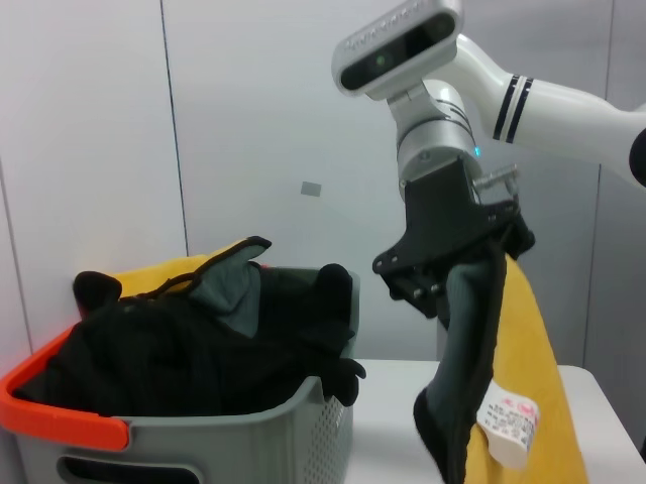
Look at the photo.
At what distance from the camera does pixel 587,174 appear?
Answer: About 142.3 cm from the camera.
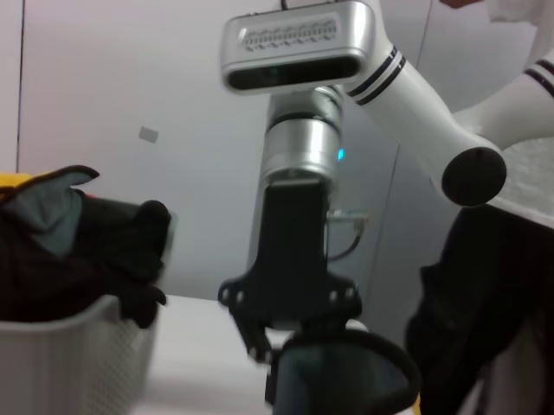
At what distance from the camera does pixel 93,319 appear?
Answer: About 40.6 cm from the camera.
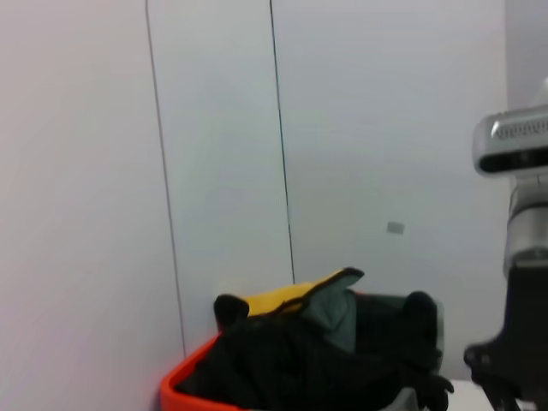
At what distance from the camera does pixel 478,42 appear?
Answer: About 88.3 cm from the camera.
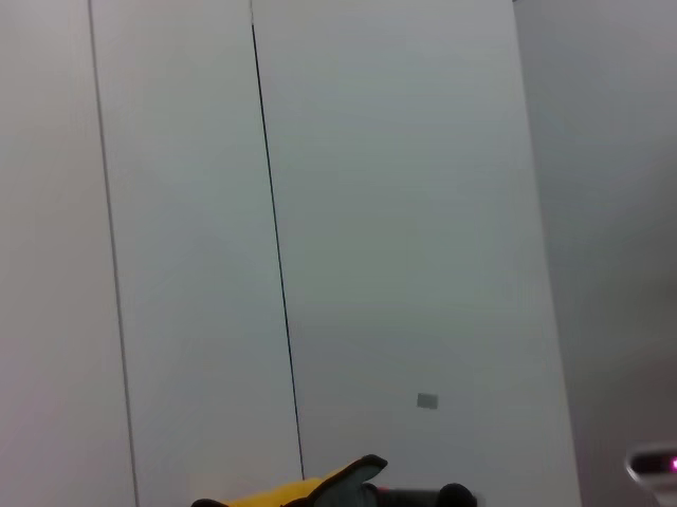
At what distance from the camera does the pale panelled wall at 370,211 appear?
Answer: About 96.5 cm from the camera.
